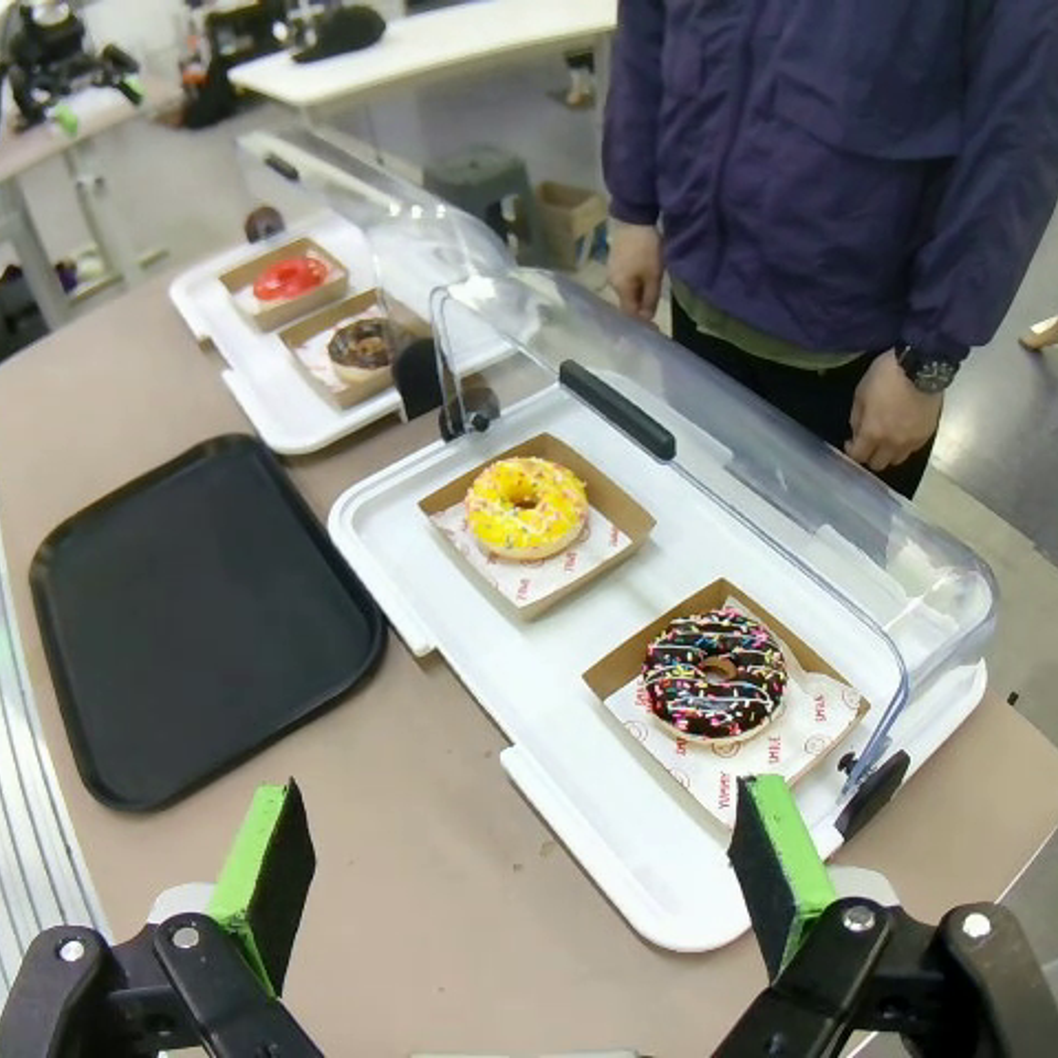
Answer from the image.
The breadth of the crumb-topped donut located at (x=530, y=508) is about 9.2 centimetres.
